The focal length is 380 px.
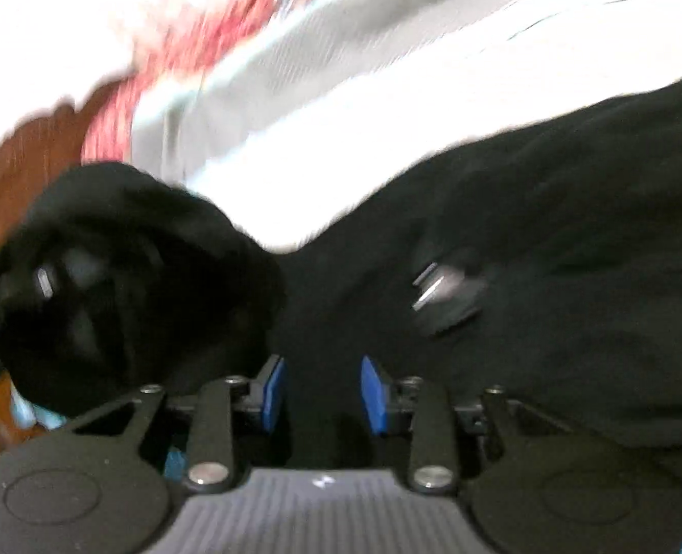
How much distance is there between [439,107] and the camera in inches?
14.06

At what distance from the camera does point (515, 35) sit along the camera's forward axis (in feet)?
1.095

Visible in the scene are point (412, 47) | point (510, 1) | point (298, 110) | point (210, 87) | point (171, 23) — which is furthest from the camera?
point (171, 23)

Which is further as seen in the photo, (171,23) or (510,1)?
(171,23)

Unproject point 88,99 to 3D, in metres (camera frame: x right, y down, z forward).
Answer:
(-0.908, -0.646, 1.057)

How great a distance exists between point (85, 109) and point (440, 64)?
124.3 cm

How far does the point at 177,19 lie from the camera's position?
1.129m

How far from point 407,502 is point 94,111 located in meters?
1.480

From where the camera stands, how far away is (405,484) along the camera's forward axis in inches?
2.22

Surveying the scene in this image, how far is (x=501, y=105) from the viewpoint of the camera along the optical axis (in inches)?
11.72

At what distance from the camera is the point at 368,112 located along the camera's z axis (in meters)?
0.448

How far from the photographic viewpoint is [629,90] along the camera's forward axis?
0.670ft

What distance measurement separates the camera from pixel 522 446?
0.063m

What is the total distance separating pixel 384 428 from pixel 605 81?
12.27 inches

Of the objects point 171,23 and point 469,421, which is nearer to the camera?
point 469,421

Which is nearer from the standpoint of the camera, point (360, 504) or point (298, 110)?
point (360, 504)

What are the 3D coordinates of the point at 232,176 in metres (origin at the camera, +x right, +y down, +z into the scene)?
(-0.185, -0.174, 0.627)

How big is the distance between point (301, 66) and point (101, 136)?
67.6 centimetres

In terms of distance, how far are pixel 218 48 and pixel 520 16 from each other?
2.814 ft

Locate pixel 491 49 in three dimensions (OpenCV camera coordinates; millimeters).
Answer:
(171, -256, 353)

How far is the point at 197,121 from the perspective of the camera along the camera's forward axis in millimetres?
778

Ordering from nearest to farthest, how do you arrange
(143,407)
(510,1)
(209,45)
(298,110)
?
(143,407)
(510,1)
(298,110)
(209,45)

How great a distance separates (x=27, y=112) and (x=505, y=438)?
4.942ft
